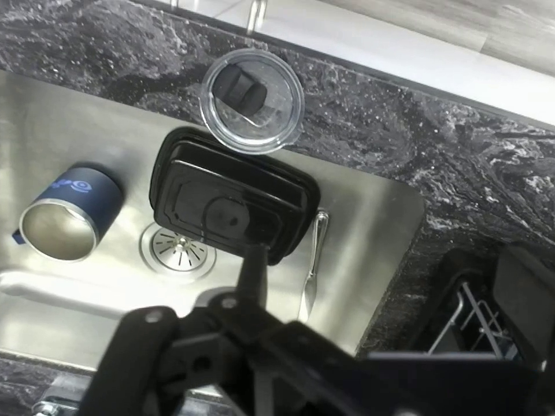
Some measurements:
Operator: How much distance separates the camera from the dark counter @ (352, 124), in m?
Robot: Somewhere near 0.376 metres.
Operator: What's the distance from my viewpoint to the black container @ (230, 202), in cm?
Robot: I'd say 55.9 centimetres.
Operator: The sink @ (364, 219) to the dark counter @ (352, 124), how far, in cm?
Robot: Best guess: 25.4 centimetres.
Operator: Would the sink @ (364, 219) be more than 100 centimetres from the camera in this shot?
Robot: no
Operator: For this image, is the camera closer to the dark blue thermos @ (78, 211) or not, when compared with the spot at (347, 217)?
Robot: yes
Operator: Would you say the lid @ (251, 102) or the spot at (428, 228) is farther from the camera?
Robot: The spot at (428, 228), it's more distant.
